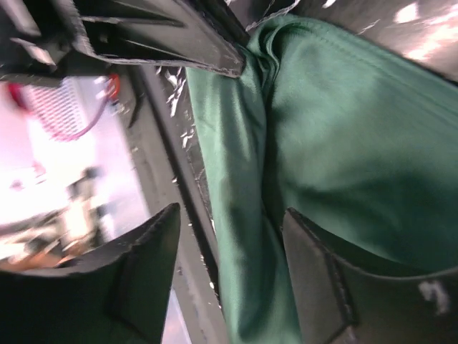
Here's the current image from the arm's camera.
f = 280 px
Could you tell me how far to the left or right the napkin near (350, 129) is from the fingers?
Approximately 54 mm to the right.
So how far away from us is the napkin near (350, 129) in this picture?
I'd say 123 mm.
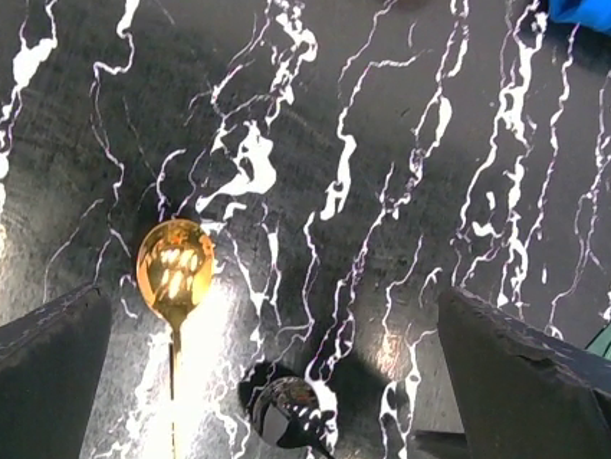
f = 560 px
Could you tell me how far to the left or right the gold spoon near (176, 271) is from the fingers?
Approximately 51 mm to the left.
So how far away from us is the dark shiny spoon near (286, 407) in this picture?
I'd say 318 mm.
